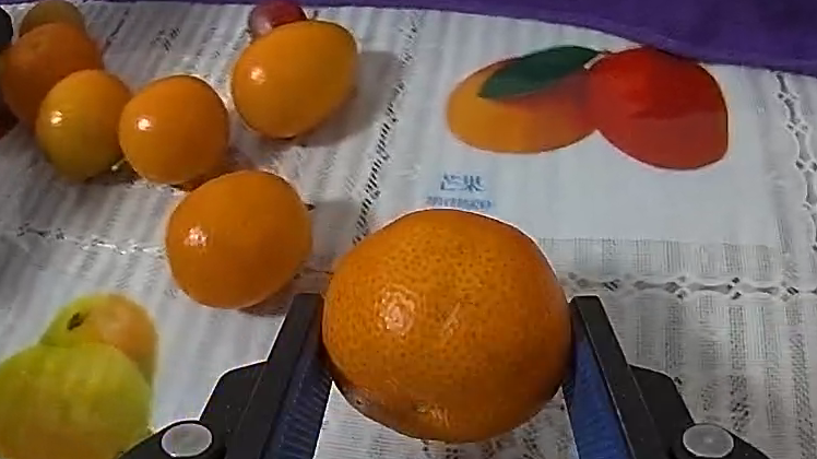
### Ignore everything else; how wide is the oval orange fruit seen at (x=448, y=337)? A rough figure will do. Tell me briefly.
4 centimetres wide.

